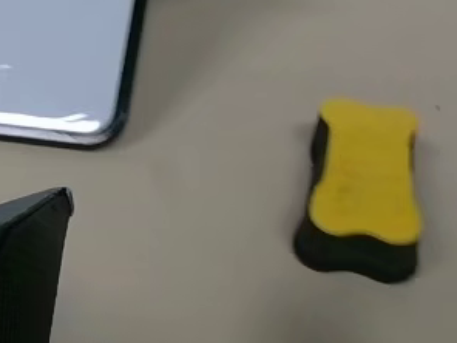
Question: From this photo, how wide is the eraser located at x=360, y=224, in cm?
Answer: 3.4 centimeters

